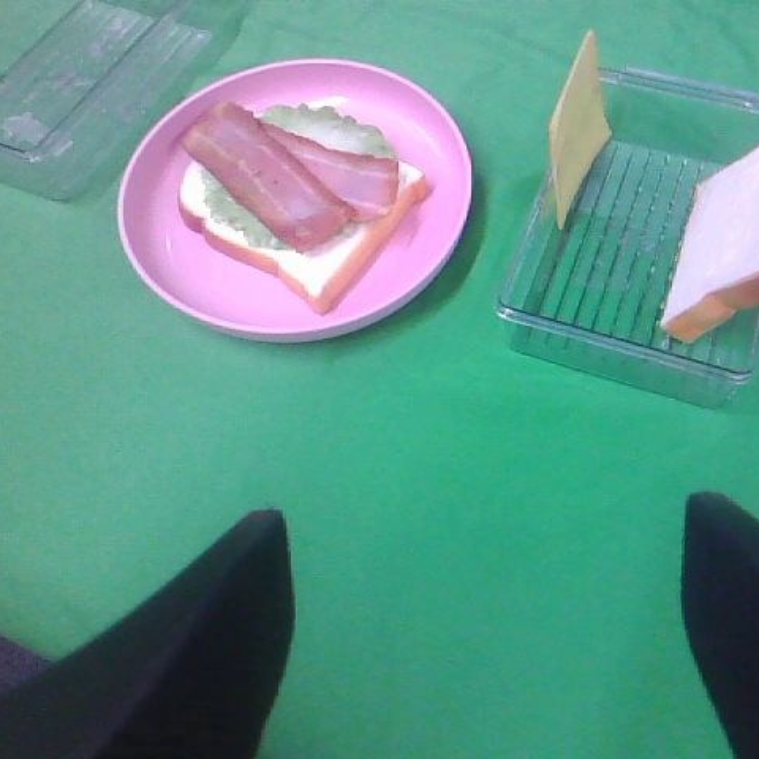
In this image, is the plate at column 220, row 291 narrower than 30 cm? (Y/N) Y
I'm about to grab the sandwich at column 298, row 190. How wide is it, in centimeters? roughly 14.1 cm
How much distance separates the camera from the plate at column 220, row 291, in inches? roughly 17.9 in
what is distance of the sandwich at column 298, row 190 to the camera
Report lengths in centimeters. roughly 45.6 cm
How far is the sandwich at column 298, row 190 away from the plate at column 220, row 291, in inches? roughly 2.9 in
